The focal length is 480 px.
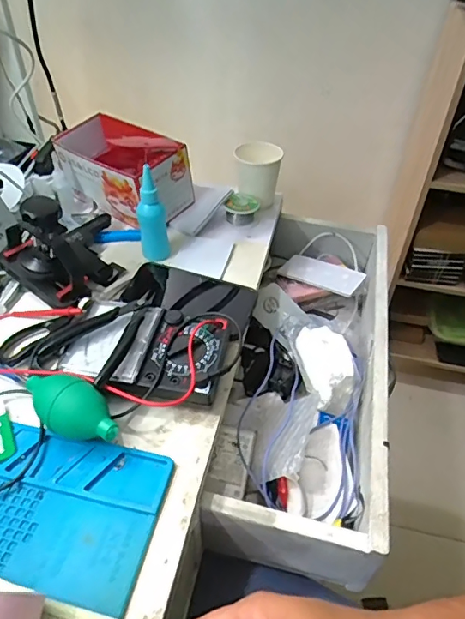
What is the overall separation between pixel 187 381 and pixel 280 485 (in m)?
0.153

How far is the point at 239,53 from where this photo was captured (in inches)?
58.23

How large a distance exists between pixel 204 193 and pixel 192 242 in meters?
0.108

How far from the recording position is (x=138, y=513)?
37.8 cm

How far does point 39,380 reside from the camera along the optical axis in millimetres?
438

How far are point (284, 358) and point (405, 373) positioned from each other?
92.2 cm

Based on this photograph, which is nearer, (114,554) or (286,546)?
(114,554)

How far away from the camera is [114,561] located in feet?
1.162

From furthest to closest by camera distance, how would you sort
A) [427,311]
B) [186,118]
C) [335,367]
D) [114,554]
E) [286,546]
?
1. [186,118]
2. [427,311]
3. [335,367]
4. [286,546]
5. [114,554]

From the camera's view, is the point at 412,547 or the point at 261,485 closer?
the point at 261,485

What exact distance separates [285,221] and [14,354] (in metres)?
0.443

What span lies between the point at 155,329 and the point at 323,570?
0.275 m

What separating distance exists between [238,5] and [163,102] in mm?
367

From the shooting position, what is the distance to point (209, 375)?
1.428 ft

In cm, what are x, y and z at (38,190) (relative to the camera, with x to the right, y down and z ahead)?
(-28.4, -17.4, 70.0)

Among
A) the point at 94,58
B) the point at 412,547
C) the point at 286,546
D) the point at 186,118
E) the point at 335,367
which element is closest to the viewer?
the point at 286,546

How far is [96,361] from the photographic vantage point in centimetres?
45.5

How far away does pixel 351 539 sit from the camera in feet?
1.310

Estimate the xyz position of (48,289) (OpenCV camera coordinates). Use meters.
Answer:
(-0.208, -0.023, 0.541)

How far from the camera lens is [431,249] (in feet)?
3.663

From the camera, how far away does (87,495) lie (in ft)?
1.273

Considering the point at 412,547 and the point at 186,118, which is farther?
the point at 186,118

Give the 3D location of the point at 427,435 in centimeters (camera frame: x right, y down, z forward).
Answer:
(51.8, 33.3, 126.9)
